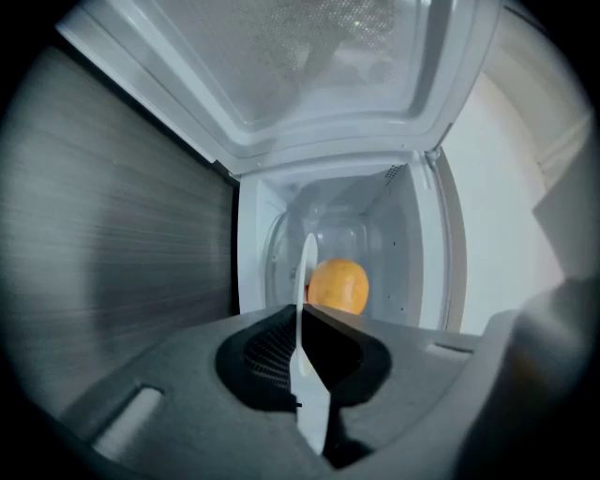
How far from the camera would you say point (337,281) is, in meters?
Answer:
Somewhere near 0.121 meters.
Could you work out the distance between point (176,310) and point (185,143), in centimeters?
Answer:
I'd say 16.1 centimeters.
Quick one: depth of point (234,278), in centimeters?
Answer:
Somewhere near 17.6 centimeters.
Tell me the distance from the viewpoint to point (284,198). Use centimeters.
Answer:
I'd estimate 23.8 centimeters.
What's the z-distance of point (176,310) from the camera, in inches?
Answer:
Looks like 3.8 inches.
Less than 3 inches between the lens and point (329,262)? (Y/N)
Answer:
N
